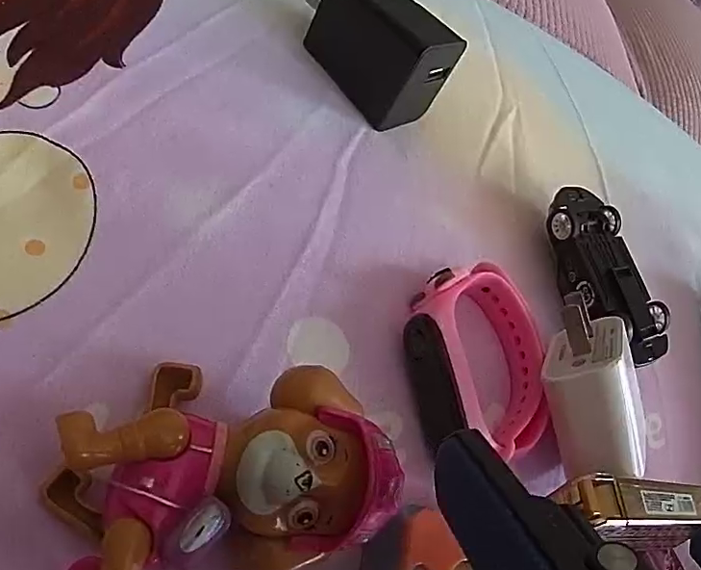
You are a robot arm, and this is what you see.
Which one's nearer, the point at <348, 326> or the point at <496, 536>? the point at <496, 536>
Which one's nearer, the point at <416, 60> or the point at <111, 148>? the point at <111, 148>
Which one's nearer, the point at <497, 167> or the point at <673, 499>? the point at <673, 499>
Camera distance of the point at <572, 490>? approximately 145 millimeters
Give me the direct distance from the point at <111, 148> to the point at <416, 60>. approximately 106 millimeters
If you measured straight from the point at <496, 536> to the point at <673, 499> with a ruler, what would you get? approximately 110 millimeters
